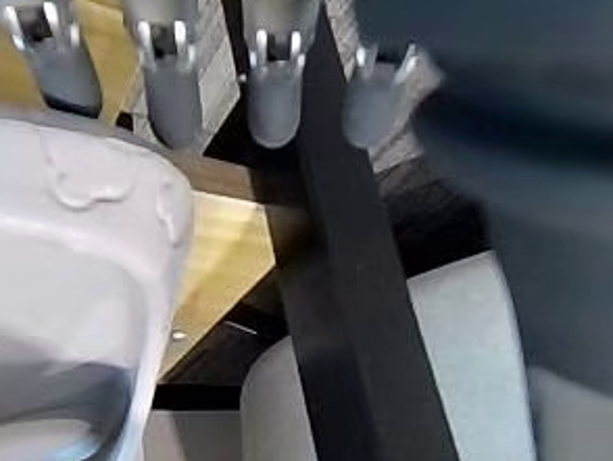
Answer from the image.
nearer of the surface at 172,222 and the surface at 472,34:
The surface at 472,34.
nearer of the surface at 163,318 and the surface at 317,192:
The surface at 163,318.
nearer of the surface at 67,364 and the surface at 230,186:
The surface at 67,364.
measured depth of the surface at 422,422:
19 centimeters.
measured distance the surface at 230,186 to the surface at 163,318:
7 centimeters.
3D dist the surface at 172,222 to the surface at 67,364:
6 centimeters.
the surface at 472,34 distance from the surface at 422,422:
15 centimeters.
